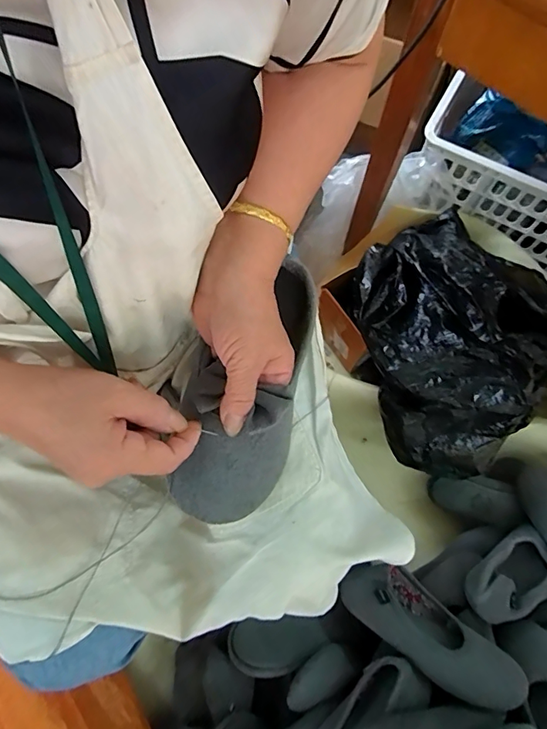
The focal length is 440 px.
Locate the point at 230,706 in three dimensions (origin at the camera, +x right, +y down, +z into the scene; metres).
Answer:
(-0.058, 0.462, 0.597)

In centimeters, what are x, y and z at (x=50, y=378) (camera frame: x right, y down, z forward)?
(-14.1, 0.9, 28.0)

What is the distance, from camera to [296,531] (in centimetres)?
35.9

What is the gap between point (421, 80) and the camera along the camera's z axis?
57.5 centimetres

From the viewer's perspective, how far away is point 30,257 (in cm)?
23.5

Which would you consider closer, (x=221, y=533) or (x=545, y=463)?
(x=221, y=533)

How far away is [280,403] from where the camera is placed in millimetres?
336

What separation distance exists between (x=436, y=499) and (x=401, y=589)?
6.89 inches

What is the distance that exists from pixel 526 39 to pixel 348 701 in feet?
2.556

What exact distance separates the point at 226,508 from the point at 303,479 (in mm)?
78

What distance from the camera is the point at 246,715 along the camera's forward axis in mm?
596

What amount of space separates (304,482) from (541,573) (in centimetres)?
54.8

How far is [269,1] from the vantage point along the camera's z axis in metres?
0.181

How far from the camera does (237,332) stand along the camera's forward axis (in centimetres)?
30.8

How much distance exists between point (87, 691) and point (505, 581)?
57.7 centimetres

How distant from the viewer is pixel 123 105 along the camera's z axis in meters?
0.179

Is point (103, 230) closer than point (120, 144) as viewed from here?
No

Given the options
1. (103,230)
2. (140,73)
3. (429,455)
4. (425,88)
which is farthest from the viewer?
(429,455)

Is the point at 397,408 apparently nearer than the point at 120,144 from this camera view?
No

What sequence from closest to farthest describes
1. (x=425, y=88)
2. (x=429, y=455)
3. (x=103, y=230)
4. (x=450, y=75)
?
(x=103, y=230) → (x=425, y=88) → (x=429, y=455) → (x=450, y=75)

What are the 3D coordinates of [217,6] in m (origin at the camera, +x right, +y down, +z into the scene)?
(-0.023, -0.144, 0.178)

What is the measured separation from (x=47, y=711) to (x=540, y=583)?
25.98 inches

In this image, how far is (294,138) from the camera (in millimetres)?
314
